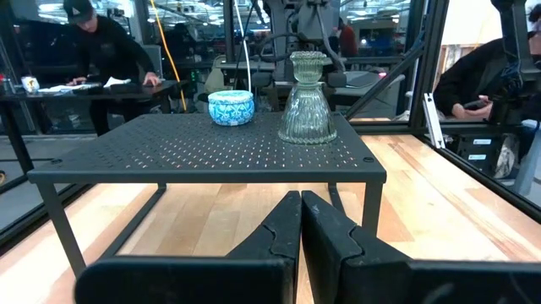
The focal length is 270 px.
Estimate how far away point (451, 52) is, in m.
2.723
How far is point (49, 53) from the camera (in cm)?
319.3
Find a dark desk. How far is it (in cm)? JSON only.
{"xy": [56, 95], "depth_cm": 205.1}
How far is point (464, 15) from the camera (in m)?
2.592
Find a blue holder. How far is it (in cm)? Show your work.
Pixel: (230, 107)
Opposite edges: (208, 108), (254, 108)
Size in the image = 254 - 208 = 46 px
Real size: about 6.4 cm
Distance from the camera = focal length * real size / size in the image = 270 * 6.4 / 46 = 37.6 cm
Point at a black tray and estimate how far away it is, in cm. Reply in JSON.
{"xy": [204, 152], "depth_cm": 29.0}
